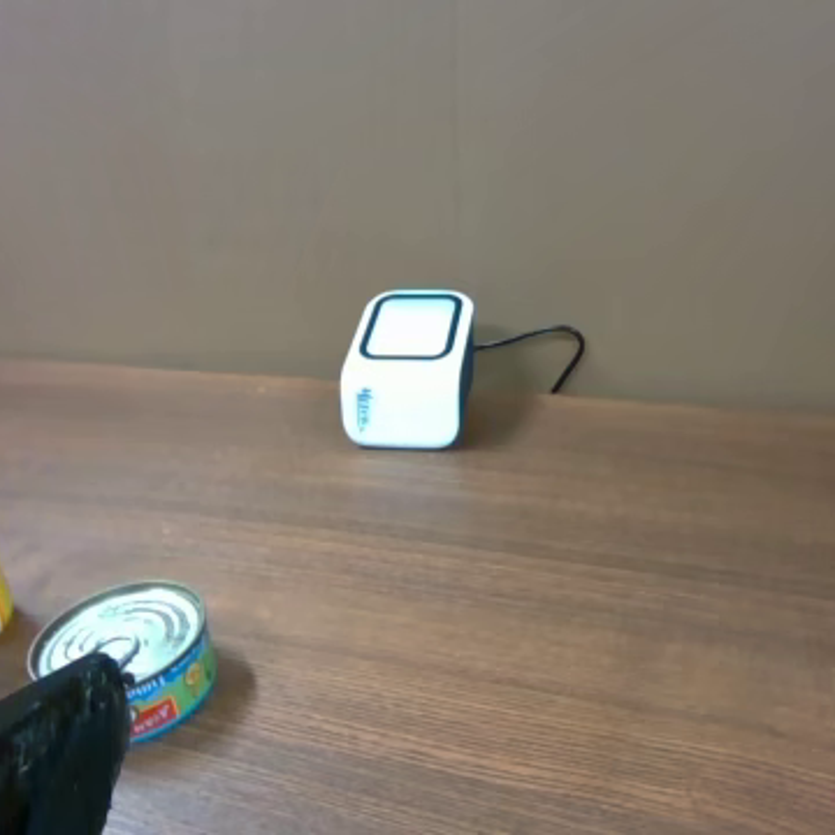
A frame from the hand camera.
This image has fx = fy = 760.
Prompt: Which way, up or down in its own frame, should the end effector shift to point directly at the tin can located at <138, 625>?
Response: down

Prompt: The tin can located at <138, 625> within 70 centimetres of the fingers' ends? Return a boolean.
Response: true

